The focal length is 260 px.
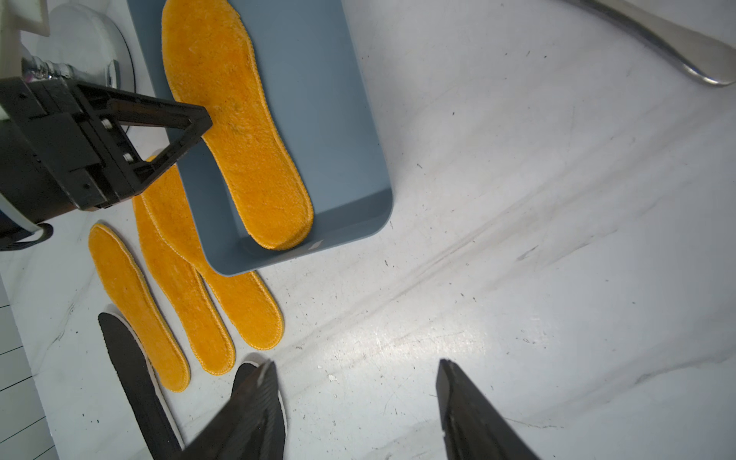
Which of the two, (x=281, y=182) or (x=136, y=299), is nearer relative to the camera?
(x=281, y=182)

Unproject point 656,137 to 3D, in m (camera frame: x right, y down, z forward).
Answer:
(0.183, -0.053, 0.158)

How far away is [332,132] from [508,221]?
6.13 inches

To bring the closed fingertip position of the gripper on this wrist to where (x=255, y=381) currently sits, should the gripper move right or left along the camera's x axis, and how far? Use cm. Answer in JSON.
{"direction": "left", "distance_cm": 3.2}

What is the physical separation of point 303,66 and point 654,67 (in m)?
0.239

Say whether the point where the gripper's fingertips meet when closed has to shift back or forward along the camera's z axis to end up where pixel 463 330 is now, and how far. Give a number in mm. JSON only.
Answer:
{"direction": "forward", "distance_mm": 117}

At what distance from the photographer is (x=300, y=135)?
0.234 meters

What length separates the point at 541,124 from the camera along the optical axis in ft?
0.577

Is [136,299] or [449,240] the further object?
[136,299]

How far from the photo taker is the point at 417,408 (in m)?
0.235

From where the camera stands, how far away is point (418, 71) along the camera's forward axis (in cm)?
19.6

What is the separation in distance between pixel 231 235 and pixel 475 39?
0.872ft

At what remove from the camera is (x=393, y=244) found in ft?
0.726

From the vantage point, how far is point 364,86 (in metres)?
0.209

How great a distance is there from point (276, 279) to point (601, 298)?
0.271 metres

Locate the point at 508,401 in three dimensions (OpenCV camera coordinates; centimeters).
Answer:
(12.2, 13.0, 20.8)

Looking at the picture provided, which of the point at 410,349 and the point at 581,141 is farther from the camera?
the point at 410,349

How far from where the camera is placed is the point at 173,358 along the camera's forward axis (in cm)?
33.4

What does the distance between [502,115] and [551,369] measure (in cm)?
18.0

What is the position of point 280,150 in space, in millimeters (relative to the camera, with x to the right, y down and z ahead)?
(-69, -66, 229)

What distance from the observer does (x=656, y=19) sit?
5.92 inches

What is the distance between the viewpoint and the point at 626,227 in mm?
169

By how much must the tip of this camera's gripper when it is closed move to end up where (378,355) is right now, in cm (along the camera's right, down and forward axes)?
(1.8, 5.9, 14.6)

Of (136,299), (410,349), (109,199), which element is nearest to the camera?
(109,199)

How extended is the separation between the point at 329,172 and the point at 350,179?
0.020 metres

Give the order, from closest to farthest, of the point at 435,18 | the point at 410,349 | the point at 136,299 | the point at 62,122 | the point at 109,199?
the point at 62,122 → the point at 109,199 → the point at 435,18 → the point at 410,349 → the point at 136,299

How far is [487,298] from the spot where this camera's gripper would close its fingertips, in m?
0.148
